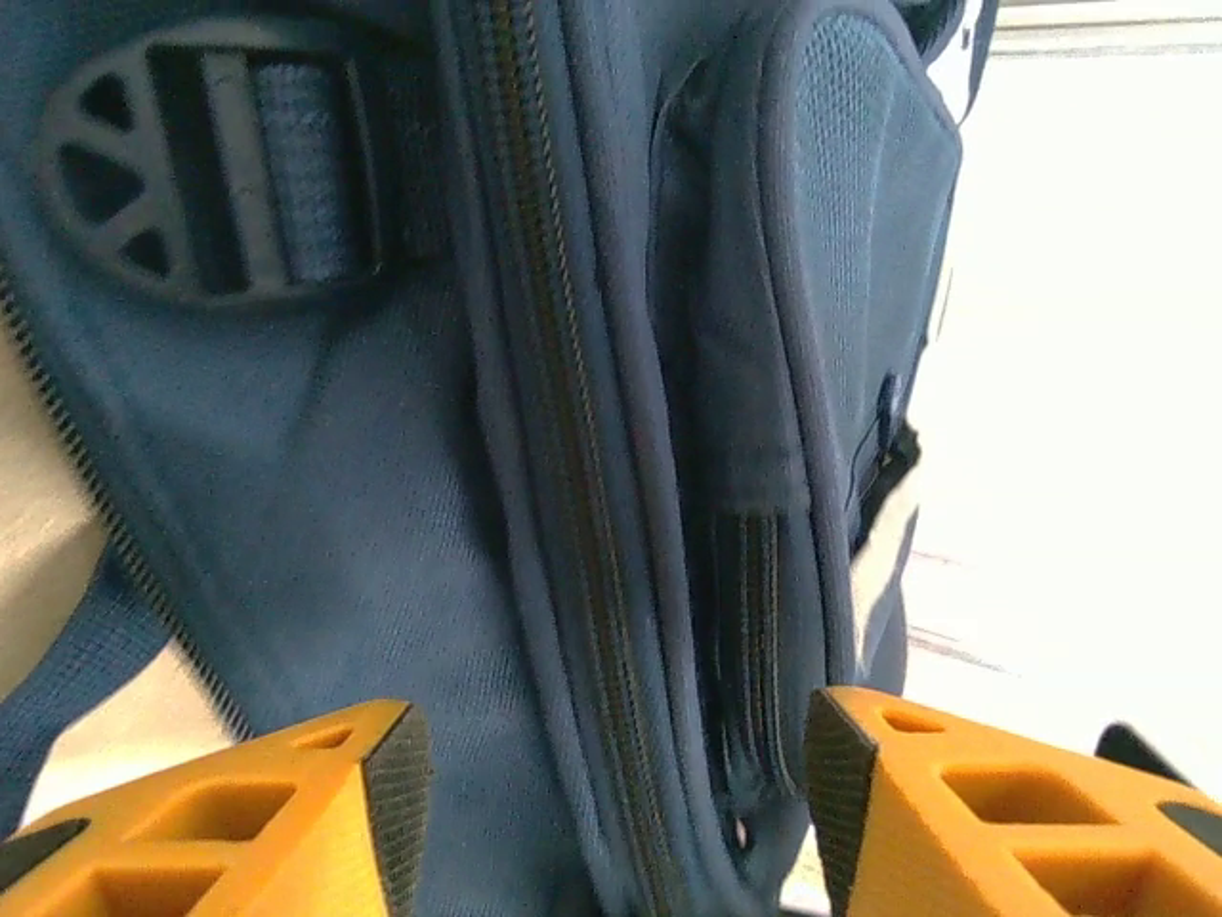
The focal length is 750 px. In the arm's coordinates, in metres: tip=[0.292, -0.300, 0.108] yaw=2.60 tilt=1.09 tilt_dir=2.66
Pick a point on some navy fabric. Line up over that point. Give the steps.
Navy fabric: pixel (111, 635)
Where the gripper would land: (340, 619)
Offset right in the picture: about -0.015 m
Offset up in the picture: about -0.006 m
Picture right, in the arm's axes = (cos(yaw), sin(yaw)) = (cos(2.60), sin(2.60)) = (-0.857, 0.516)
Picture up, in the arm's axes = (-sin(yaw), cos(yaw)) = (-0.516, -0.857)
Move = offset right * picture right + offset up * picture up = -0.015 * (-0.857, 0.516) + (-0.006) * (-0.516, -0.857) = (0.016, -0.003) m
Target = tip + move = (0.292, -0.300) + (0.016, -0.003) = (0.308, -0.303) m
Distance to move = sqrt(0.016^2 + (-0.003)^2) = 0.016 m
Already lined up (within 0.02 m)? 0.016 < 0.02, so yes
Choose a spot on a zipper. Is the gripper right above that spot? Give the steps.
Zipper: pixel (548, 239)
Where the gripper would land: (340, 619)
Offset right in the picture: about 0.012 m
Offset up in the picture: about 0.057 m
Picture right, in the arm's axes = (cos(yaw), sin(yaw)) = (cos(2.60), sin(2.60)) = (-0.857, 0.516)
Picture up, in the arm's axes = (-sin(yaw), cos(yaw)) = (-0.516, -0.857)
Move = offset right * picture right + offset up * picture up = 0.012 * (-0.857, 0.516) + 0.057 * (-0.516, -0.857) = (-0.040, -0.043) m
Target = tip + move = (0.292, -0.300) + (-0.040, -0.043) = (0.252, -0.343) m
Distance to move = sqrt((-0.040)^2 + (-0.043)^2) = 0.059 m
Lined up (within 0.02 m)? 0.059 >= 0.02, so no
